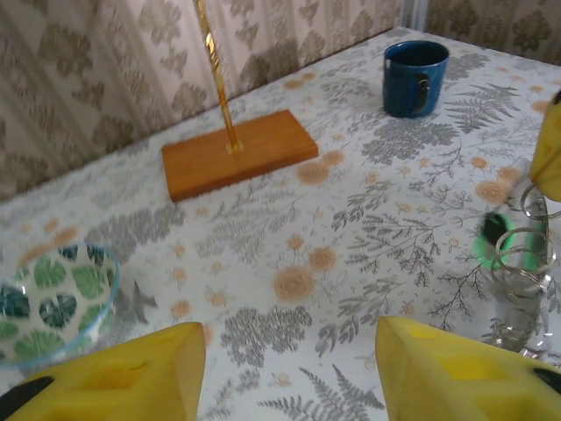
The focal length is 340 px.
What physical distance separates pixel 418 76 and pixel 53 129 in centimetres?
53.5

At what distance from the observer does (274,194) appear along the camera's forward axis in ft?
1.456

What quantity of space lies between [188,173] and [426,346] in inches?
17.13

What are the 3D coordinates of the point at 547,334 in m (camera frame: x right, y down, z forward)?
(0.220, 0.103, 0.281)

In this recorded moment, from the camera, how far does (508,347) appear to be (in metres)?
0.278

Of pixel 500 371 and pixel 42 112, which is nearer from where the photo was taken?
pixel 500 371

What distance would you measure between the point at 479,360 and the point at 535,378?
1.0cm

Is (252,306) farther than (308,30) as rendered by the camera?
No

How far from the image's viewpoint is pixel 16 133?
484 mm

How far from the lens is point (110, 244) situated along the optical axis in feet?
1.376

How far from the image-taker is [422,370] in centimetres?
6.4

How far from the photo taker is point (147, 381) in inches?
2.50

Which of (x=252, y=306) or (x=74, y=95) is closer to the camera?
(x=252, y=306)

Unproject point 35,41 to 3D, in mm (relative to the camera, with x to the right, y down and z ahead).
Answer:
(-326, -222, 444)

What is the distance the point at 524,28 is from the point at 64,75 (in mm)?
796

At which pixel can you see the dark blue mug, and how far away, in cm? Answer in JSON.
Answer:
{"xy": [415, 78], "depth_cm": 46.3}

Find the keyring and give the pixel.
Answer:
(521,256)

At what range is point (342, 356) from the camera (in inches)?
11.47

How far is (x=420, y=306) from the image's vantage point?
1.027ft
